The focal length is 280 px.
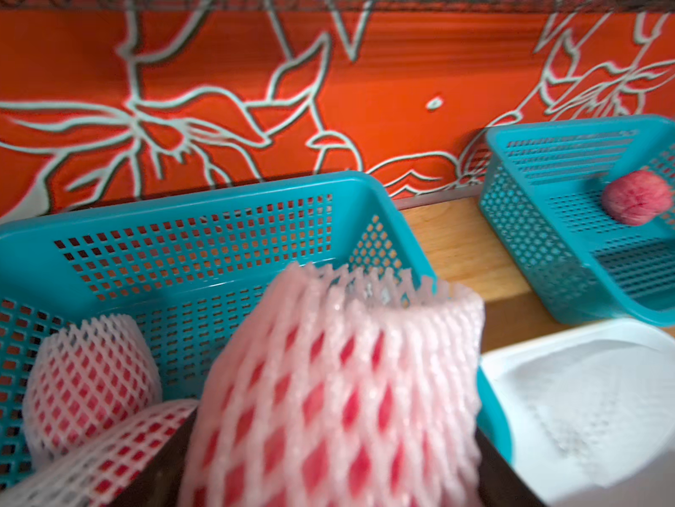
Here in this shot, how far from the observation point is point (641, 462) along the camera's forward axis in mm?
277

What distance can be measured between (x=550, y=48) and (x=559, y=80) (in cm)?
6.6

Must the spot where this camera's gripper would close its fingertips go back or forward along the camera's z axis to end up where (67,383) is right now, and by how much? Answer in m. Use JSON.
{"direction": "forward", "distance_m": 0.094}

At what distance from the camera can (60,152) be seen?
9.61 inches

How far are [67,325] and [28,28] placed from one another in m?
0.224

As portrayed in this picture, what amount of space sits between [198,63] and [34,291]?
0.226m

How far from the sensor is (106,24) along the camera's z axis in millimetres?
189

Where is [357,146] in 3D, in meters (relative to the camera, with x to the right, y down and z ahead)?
(0.025, -0.126, 0.354)

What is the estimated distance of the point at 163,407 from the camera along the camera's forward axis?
201 millimetres

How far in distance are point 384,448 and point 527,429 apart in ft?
1.005

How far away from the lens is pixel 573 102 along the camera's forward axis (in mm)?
427

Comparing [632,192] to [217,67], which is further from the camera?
[632,192]

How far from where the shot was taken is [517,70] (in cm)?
34.7

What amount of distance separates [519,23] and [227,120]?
1.044 feet

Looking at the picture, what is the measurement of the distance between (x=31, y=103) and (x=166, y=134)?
3.58 inches

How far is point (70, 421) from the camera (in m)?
0.184

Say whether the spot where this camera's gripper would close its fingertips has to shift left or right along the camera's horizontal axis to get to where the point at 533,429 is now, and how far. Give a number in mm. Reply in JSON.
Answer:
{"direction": "right", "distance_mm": 191}

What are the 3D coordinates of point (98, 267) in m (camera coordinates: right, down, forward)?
(-0.221, 0.012, 0.256)

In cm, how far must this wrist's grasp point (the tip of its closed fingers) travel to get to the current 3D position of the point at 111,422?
19.2

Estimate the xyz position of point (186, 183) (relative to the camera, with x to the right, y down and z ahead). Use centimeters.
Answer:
(-17.0, -7.3, 31.3)

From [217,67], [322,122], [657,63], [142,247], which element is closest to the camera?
[217,67]

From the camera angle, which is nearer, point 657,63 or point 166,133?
point 166,133

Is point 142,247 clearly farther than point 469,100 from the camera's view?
No

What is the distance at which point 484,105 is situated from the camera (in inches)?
14.68

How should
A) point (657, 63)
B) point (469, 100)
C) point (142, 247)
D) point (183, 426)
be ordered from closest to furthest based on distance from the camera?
point (183, 426) → point (142, 247) → point (469, 100) → point (657, 63)

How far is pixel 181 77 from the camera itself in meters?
0.231

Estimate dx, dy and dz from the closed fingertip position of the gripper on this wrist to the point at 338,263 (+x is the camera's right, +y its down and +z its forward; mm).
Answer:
(3, -37, 263)
